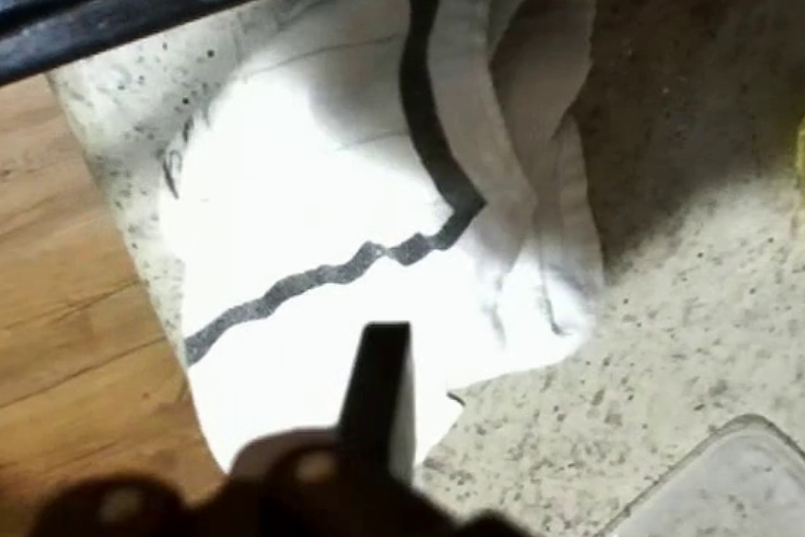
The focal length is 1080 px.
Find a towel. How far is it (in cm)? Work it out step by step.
Pixel: (378, 202)
Edge pixels: (166, 201), (586, 182)
Size in the image = sqrt((586 - 166)^2 + (201 - 182)^2) = 420 px
Real size ≈ 18.3 cm
Depth = focal length * real size / size in the image = 1080 * 18.3 / 420 = 47.1 cm
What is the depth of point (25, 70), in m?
0.374
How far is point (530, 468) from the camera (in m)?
0.560
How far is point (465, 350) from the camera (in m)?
0.492
